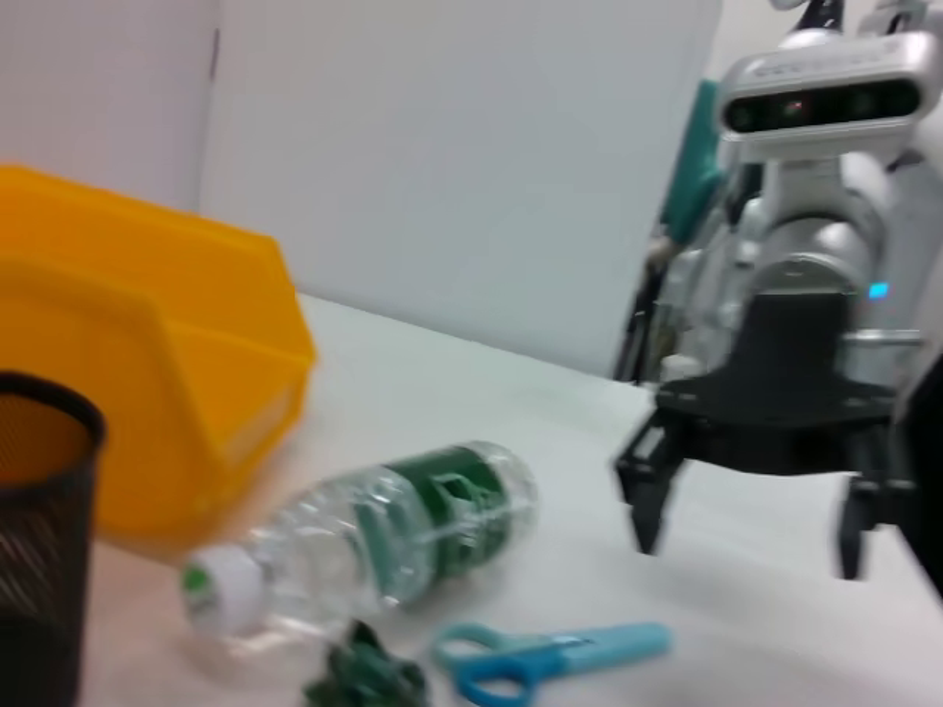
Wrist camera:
Input: How wide must the gripper open to fit around the bottle cap at <224, 588>? (Unit: cm) Round it.
Output: 3
Input: which one is more distant the scissors or the pen holder at <50, 427>
Output: scissors
Input: What's the z-distance of the bottle cap at <224, 588> from the camera? (Unit: cm) Round it.
Output: 33
